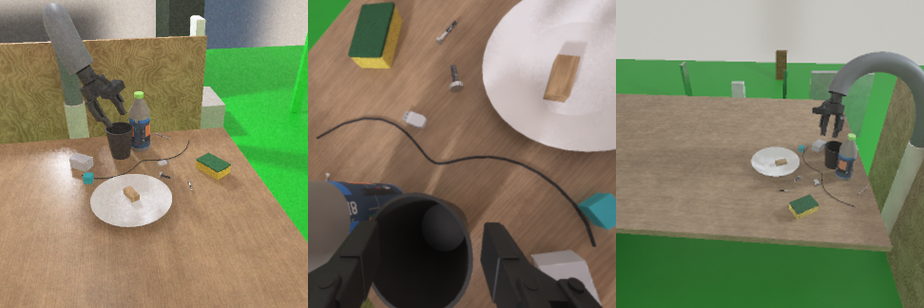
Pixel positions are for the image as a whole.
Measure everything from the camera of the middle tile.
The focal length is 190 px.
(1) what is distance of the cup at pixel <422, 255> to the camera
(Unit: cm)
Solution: Around 20.4 cm.
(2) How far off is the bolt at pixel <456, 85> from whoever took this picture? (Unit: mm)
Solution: Looks like 247 mm.
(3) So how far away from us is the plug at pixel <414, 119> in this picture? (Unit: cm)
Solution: 25.7 cm, roughly.
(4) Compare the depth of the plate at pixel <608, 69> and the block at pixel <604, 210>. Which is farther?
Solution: The plate lies farther out.
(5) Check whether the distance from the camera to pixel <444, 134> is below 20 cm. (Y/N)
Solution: N
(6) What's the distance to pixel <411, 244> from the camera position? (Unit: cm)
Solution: Its depth is about 20.2 cm.
